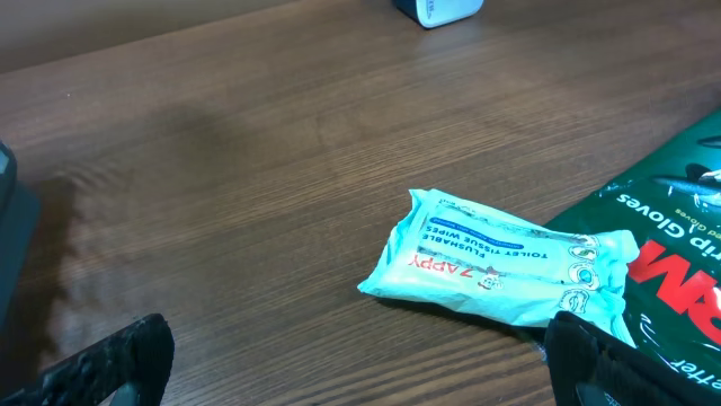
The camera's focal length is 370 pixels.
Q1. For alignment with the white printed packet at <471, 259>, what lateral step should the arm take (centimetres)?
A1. 5.5 cm right

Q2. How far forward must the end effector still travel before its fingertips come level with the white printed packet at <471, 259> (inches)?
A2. 3.2 in

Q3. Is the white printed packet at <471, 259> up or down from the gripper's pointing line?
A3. down

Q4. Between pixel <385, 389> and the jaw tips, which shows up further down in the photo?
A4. pixel <385, 389>

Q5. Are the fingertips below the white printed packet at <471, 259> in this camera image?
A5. yes

